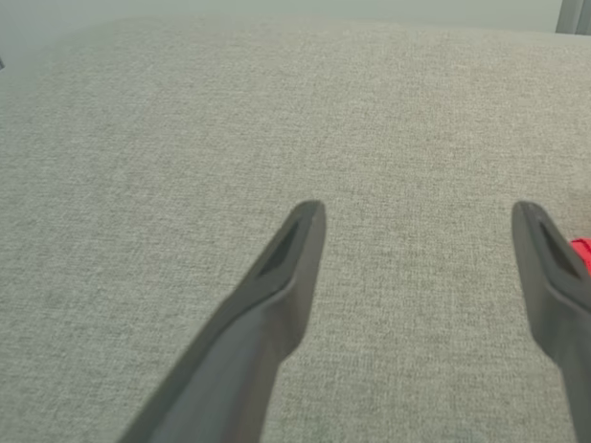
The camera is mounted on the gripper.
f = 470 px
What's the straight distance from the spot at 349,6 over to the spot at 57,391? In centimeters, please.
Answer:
66.6 cm
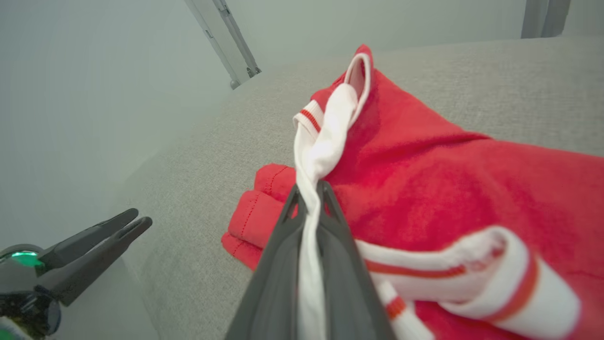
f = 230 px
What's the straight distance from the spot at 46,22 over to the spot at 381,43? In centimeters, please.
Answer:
89.1 cm
